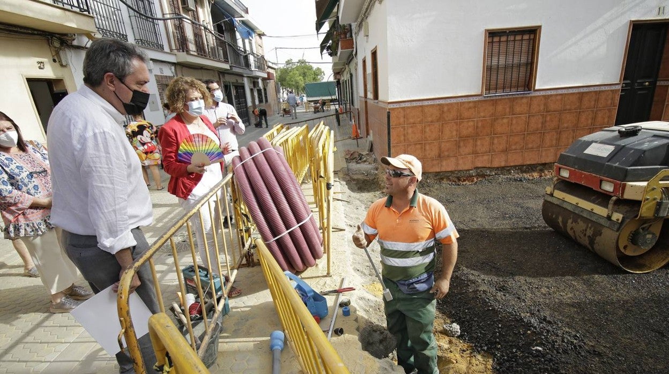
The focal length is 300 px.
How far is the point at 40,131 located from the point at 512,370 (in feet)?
29.7

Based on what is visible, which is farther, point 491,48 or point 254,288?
point 491,48

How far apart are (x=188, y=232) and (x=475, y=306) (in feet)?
9.38

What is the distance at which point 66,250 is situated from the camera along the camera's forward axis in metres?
1.71

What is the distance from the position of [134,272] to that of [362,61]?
10538 millimetres

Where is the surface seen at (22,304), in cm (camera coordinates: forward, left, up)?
(320, 334, -126)

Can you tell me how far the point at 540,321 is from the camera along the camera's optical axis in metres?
2.78

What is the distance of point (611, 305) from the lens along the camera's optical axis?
292 centimetres

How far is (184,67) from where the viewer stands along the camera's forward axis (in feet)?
43.7

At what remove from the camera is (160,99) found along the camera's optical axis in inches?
422

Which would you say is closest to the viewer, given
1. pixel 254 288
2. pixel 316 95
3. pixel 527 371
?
pixel 527 371

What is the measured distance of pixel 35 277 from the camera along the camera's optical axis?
374 cm

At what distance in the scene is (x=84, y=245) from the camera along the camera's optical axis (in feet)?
5.34

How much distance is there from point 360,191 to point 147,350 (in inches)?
225

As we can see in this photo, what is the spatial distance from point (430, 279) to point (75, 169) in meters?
2.31

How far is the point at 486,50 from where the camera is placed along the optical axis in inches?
242

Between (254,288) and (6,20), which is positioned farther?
(6,20)

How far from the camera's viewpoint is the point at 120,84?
1.65m

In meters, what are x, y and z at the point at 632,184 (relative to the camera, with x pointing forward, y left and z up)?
(3.11, -3.11, 0.03)

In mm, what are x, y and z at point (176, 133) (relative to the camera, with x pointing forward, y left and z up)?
(2742, 1459, 496)

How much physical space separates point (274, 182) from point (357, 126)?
10855mm

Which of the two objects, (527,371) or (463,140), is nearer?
(527,371)

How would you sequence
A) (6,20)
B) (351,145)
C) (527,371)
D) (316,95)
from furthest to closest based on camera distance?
(316,95) > (351,145) > (6,20) > (527,371)
